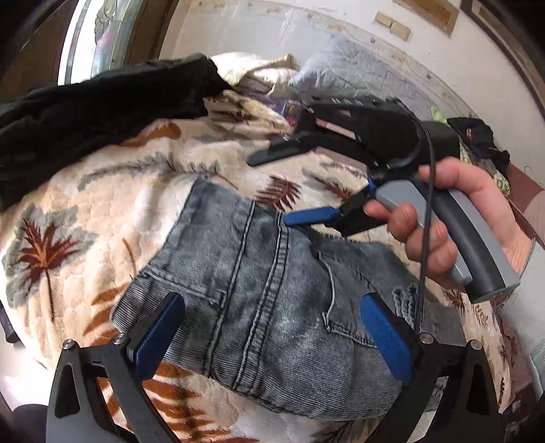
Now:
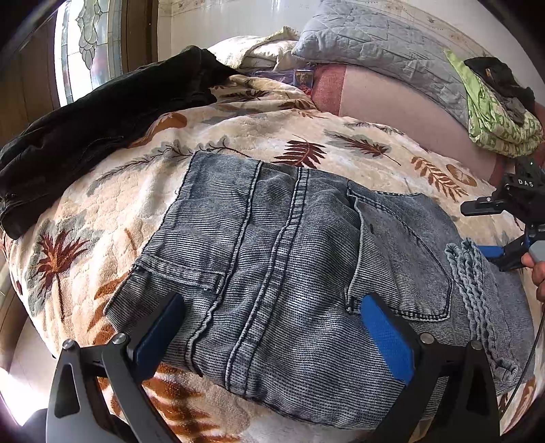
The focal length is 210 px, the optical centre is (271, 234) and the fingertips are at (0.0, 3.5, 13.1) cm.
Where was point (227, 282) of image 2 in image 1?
[229, 301]
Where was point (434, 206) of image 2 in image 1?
[388, 253]
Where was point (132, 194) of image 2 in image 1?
[126, 202]
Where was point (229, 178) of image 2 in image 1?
[227, 212]
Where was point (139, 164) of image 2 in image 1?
[132, 169]
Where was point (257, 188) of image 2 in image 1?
[251, 226]
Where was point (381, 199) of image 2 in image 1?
[338, 252]
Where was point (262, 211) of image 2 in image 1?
[254, 247]
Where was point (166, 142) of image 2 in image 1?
[161, 154]
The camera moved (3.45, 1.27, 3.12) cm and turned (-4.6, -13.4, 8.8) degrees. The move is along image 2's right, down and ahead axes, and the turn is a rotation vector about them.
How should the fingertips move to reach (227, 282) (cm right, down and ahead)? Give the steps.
In image 1: (229, 301)
Lens distortion: small
With the camera's turn undone = (229, 301) rotated by (4.6, 13.4, -8.8) degrees = (288, 284)
Parallax in x = 288 - 227 = 61 px
Pixels from centre = 288 - 271 = 17 px
Depth = (focal length · move right - pixels from centre · move ahead) / parallax = (210 · 3.45 - 17 · 3.12) / 61 = (724.5 - 53.04) / 61 = 671.46 / 61 = 11.0 cm
Right of the camera = (x - centre x) · depth / focal length = (227 - 271) · 11.0 / 210 = -2.3 cm
Down from the camera = (y - centre y) · depth / focal length = (282 - 234) · 11.0 / 210 = 2.5 cm
From the fingertips = (right, down, depth) - fingertips = (-2.3, 2.5, 11.0) - (0.0, 3.5, 13.1) = (-2.3, -1.0, -2.1) cm
Between the fingers? maybe
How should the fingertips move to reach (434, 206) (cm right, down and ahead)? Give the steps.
In image 1: (388, 253)
Lens distortion: too large to triangulate
Depth by eye ≈ 20.6 cm
Right of the camera ≈ 20.8 cm
Down from the camera ≈ -3.6 cm
From the fingertips = (right, down, depth) - fingertips = (20.8, -3.6, 20.6) - (0.0, 3.5, 13.1) = (20.8, -7.1, 7.5) cm
Between the fingers? no
